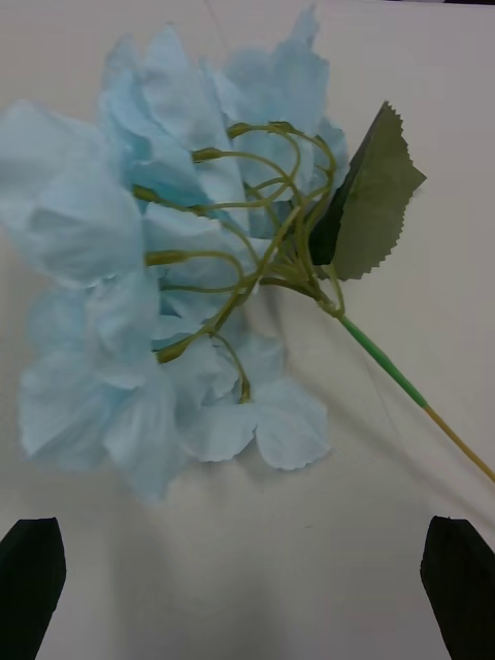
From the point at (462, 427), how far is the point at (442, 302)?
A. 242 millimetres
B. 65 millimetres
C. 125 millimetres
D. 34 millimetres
B
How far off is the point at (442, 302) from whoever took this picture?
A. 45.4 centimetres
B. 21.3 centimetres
B
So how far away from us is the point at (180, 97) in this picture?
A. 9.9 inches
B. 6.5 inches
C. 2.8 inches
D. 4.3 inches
D
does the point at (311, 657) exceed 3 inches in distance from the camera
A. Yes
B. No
A
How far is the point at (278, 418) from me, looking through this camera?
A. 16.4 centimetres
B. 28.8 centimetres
A
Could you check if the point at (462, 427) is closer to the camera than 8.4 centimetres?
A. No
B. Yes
A
